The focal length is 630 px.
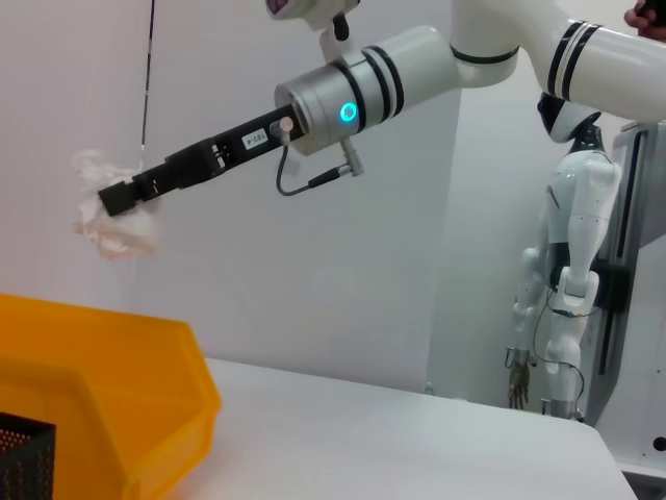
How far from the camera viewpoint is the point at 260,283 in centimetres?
81.3

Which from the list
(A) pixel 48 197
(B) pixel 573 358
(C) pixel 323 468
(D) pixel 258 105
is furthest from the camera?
(B) pixel 573 358

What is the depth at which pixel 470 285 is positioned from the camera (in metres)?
2.483

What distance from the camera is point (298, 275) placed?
80.4cm

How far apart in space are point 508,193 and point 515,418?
1.819 meters

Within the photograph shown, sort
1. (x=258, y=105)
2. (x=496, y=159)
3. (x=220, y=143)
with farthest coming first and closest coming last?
(x=496, y=159)
(x=258, y=105)
(x=220, y=143)

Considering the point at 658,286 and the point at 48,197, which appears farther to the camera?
the point at 658,286

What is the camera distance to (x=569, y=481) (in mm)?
563

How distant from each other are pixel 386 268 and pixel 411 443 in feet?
0.791

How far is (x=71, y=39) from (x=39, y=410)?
434mm

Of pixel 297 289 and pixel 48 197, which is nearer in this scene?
pixel 48 197

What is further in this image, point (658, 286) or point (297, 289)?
point (658, 286)

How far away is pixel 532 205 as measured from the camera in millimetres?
2415

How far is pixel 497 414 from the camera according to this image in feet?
2.379

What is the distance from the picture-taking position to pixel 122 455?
1.196ft

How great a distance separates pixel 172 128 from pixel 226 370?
0.315m

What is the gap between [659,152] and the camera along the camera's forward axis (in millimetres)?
1823

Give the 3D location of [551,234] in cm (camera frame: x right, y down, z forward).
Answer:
(70.3, -5.6, 199.3)

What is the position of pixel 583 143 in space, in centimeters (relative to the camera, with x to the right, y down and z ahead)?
(79.5, -33.9, 197.8)

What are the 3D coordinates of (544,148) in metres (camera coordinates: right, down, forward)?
(0.818, -0.391, 2.387)

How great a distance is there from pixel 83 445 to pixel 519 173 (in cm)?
225.8

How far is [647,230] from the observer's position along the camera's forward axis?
1.845 m

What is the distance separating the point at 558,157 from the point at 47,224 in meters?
2.109
